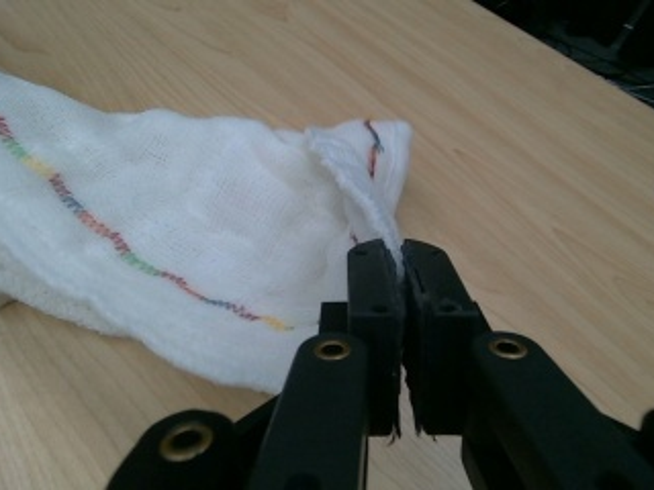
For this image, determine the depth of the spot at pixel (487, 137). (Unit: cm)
Around 28 centimeters.
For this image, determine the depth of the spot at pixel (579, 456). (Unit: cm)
Around 5 centimeters.
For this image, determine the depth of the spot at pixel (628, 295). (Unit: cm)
Around 22 centimeters.
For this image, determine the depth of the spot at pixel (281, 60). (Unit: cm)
Around 31 centimeters.
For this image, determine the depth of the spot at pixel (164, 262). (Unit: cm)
Around 17 centimeters.
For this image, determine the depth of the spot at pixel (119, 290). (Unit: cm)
Around 15 centimeters.
